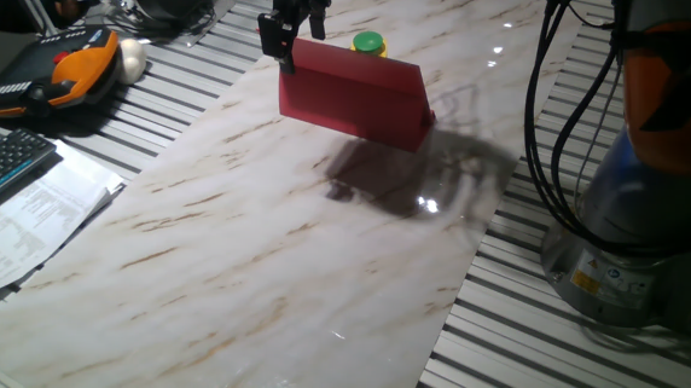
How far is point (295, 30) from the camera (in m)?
0.770
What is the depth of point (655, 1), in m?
0.482
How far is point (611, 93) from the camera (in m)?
0.561
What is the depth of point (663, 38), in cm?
48.4
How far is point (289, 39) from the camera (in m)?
0.772
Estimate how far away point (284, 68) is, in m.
0.804
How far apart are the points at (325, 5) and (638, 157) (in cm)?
50.4
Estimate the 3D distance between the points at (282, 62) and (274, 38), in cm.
5.5
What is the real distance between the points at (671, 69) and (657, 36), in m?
0.031
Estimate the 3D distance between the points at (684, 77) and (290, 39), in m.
0.495
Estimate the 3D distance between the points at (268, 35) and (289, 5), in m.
0.050
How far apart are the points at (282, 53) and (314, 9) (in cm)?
9.1
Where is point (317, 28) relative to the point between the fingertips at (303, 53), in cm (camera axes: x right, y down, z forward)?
1.9, -4.2, 1.2
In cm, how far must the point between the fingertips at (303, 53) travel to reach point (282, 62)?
6.0
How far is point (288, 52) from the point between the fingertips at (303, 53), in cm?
6.8
